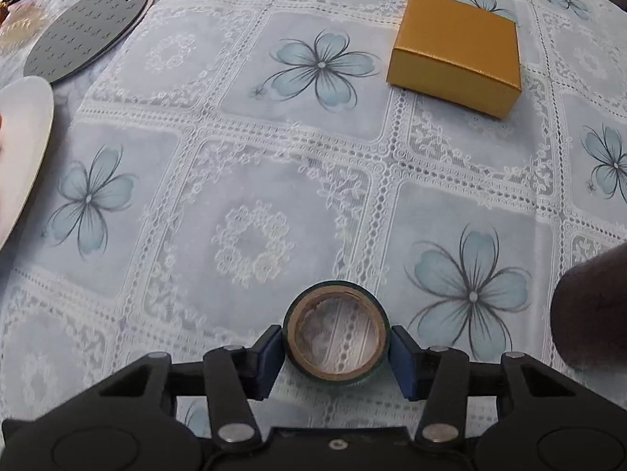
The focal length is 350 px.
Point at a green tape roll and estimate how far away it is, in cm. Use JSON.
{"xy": [325, 290], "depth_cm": 15.9}
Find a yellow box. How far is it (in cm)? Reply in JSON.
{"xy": [454, 50], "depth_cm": 18.7}
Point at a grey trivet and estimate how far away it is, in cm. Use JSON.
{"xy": [97, 21], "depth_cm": 23.2}
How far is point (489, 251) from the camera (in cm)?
19.2
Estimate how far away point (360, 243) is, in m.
0.190
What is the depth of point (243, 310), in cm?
17.7
